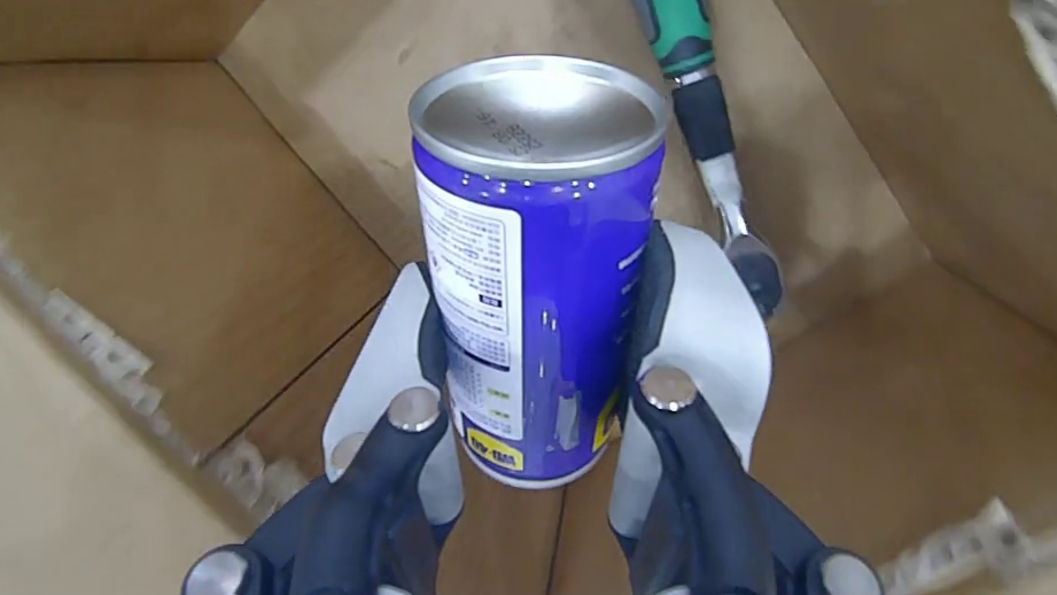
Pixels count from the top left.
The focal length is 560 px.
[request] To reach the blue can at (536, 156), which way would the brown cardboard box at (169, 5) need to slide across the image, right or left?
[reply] right
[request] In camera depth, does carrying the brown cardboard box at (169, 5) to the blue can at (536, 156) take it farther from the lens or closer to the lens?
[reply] closer
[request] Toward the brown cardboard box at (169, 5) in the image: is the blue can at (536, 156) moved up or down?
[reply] up
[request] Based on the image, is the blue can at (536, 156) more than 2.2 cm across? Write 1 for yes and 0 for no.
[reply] 1
